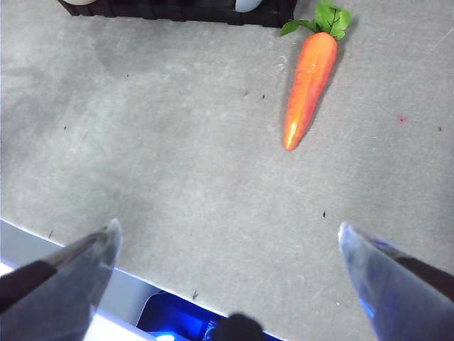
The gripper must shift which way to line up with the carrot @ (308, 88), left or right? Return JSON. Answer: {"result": "right"}
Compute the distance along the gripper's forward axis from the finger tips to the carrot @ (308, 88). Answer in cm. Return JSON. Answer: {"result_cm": 25.4}
